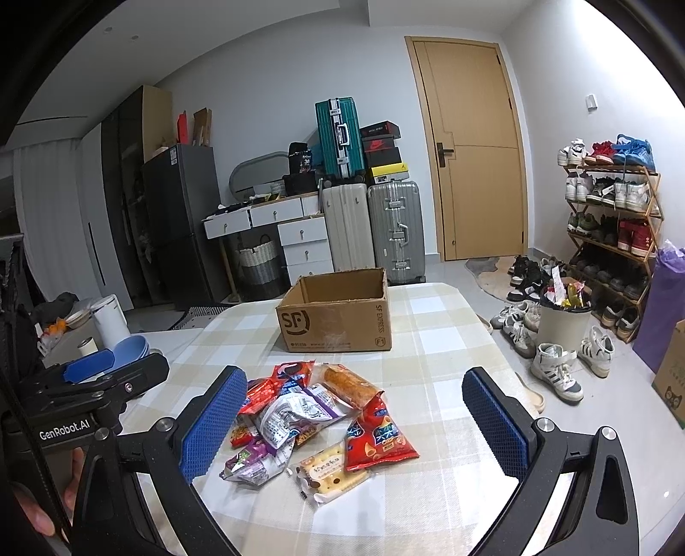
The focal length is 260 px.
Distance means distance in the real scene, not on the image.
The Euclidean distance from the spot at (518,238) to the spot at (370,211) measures 74 inches.
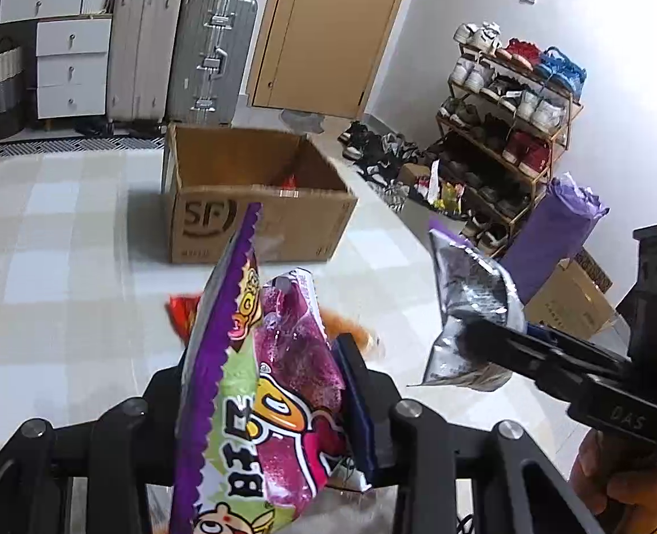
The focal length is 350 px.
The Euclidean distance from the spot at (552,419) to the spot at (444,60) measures 102 inches.
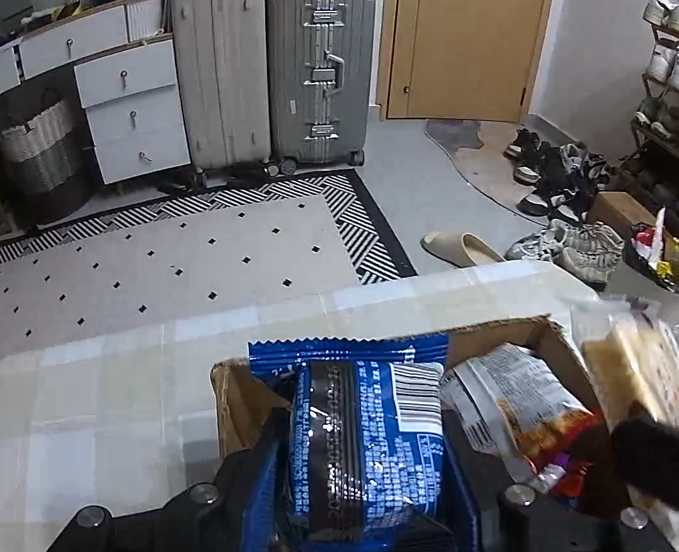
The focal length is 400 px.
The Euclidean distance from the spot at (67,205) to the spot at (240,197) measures 34 inches.
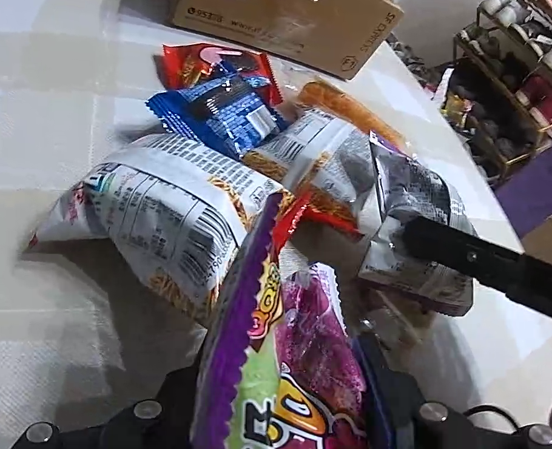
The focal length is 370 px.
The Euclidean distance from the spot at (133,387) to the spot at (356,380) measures 4 inches.
